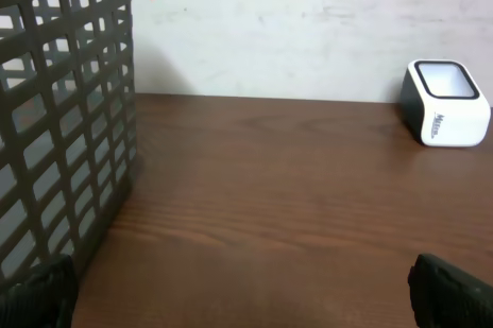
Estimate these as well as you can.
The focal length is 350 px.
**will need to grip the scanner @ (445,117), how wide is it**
In reality, the scanner @ (445,117) is 12.3 cm wide.

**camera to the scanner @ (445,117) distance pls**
From the viewpoint of this photo, the scanner @ (445,117) is 46.0 cm away.

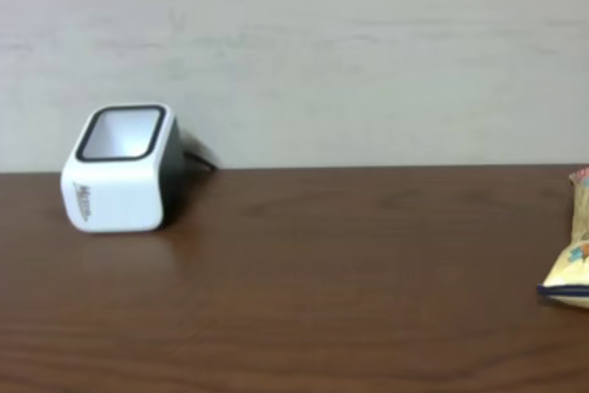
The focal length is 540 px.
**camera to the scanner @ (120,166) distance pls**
From the viewpoint of this photo, the scanner @ (120,166) is 47.9 cm away.

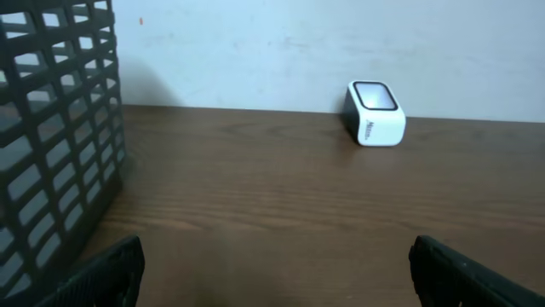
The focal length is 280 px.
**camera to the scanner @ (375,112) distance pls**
From the viewpoint of this photo, the scanner @ (375,112) is 49.3 cm away.

